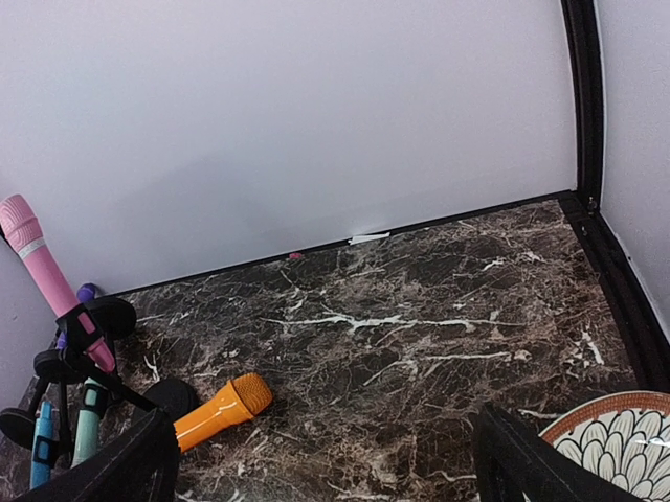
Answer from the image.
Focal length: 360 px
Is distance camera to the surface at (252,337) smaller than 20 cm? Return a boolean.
false
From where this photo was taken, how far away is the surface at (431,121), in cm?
41.2 cm
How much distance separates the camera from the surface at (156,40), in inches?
14.8 in
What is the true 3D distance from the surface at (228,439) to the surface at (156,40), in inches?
19.6 in
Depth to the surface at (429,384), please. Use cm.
31.7 cm
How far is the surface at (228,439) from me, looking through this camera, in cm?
35.5 cm
